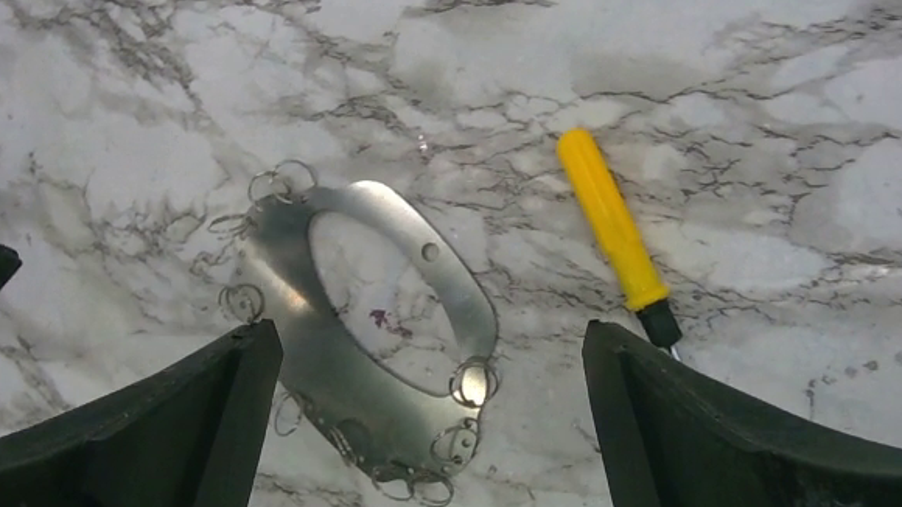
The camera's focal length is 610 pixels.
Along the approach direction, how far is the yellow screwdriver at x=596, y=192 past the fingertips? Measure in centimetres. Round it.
Estimated 11 cm.
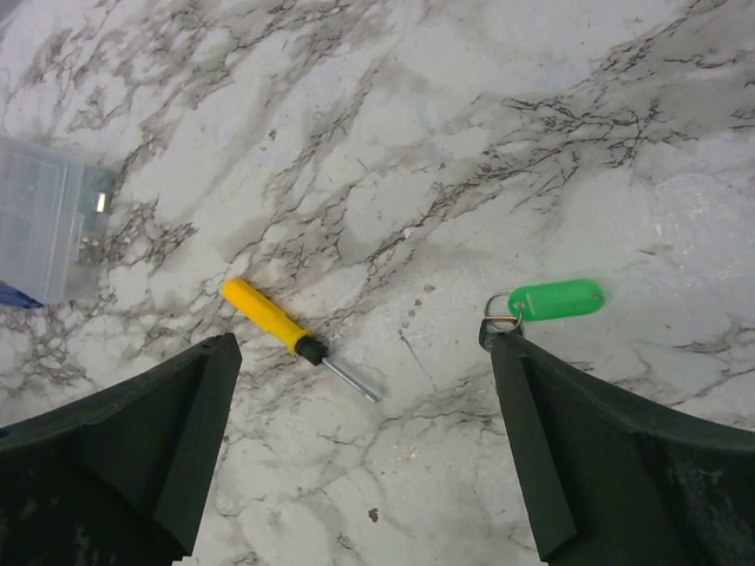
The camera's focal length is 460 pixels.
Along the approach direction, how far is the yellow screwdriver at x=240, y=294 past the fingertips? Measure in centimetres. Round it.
Estimated 13 cm.
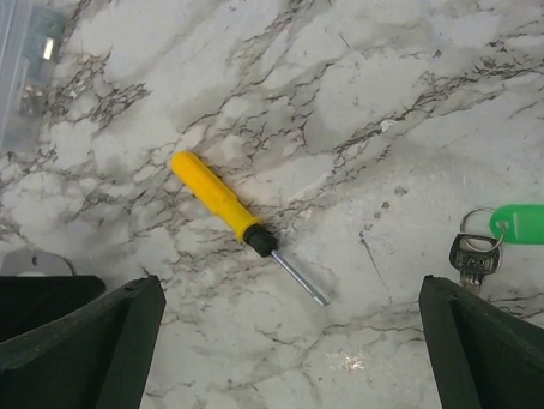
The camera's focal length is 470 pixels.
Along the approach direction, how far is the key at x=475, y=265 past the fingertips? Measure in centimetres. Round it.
Estimated 6 cm.
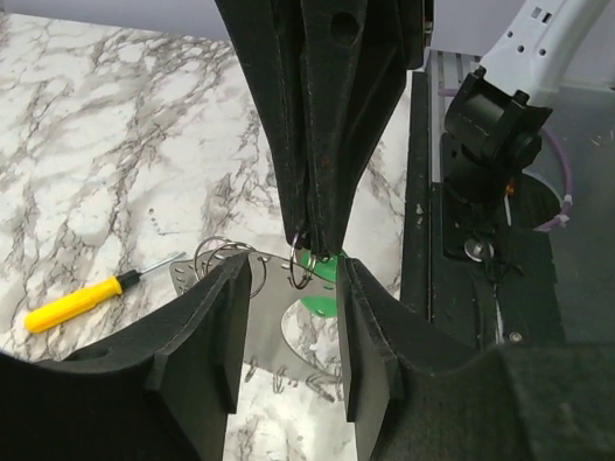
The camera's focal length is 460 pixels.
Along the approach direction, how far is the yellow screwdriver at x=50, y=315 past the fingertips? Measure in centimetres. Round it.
Estimated 10 cm.
